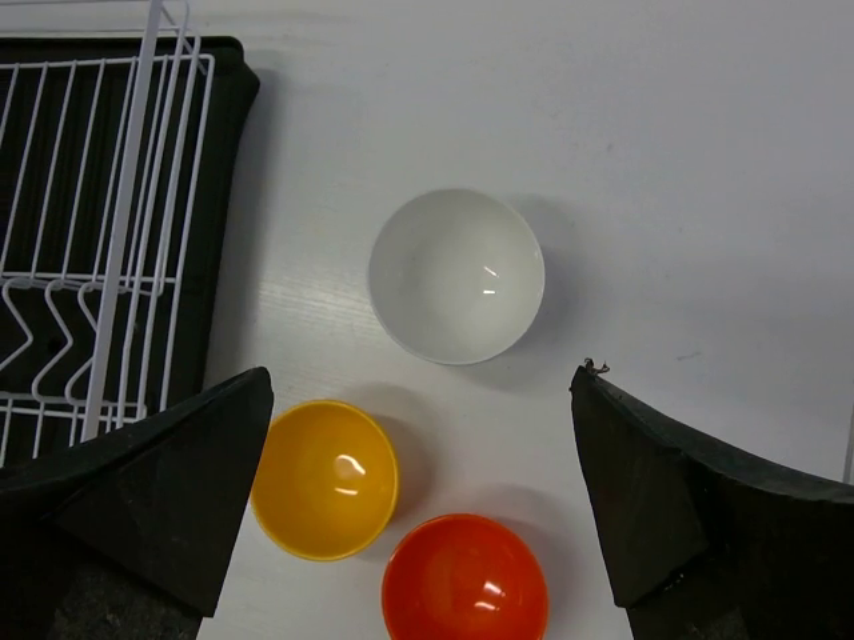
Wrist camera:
| the white bowl seen at x=455, y=270 offset from gripper (L/R) | Right 18 millimeters. |
| TCP to the rack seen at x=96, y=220 along tool axis | 252 millimeters. |
| the yellow bowl seen at x=324, y=490 L/R of the gripper | Left. |
| the rack horizontal offset from tool tip | Left 277 millimeters. |
